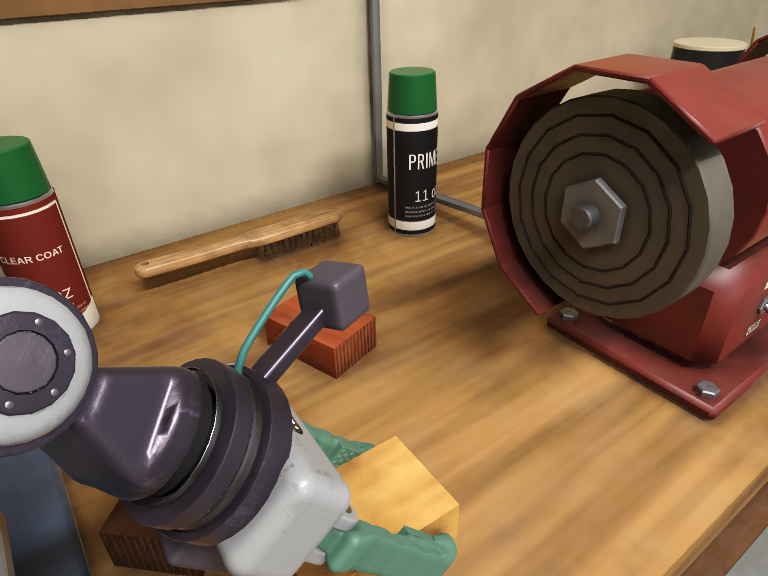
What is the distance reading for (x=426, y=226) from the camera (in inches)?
29.02

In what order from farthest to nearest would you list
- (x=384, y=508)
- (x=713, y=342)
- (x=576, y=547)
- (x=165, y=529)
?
(x=713, y=342)
(x=576, y=547)
(x=384, y=508)
(x=165, y=529)

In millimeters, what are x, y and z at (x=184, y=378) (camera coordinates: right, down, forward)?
(-69, 31, 192)

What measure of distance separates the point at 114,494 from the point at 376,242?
1.846 feet

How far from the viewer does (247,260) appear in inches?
27.37

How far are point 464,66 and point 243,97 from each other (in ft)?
1.295

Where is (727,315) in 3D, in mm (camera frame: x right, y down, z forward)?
(277, 22, 444)

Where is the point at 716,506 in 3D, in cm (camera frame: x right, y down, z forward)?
(22.9, 15.1, 38.0)

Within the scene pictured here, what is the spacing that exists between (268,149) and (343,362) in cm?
39.7

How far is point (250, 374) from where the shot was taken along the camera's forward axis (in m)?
0.225

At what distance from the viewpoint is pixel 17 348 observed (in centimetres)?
14.4

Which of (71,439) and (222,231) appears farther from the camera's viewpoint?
(222,231)

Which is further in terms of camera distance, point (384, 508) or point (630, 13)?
point (630, 13)

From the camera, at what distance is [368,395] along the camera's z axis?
482 mm

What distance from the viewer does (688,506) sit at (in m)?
0.381

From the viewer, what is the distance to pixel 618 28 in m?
1.120

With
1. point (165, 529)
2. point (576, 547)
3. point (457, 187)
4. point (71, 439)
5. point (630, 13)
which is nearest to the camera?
point (71, 439)

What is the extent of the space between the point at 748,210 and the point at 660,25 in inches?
41.19

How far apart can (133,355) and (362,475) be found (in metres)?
0.323

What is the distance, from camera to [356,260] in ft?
2.258

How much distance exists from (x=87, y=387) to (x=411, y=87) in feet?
1.824

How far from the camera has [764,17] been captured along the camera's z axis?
1462 mm

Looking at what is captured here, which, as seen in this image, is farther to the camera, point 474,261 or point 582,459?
point 474,261
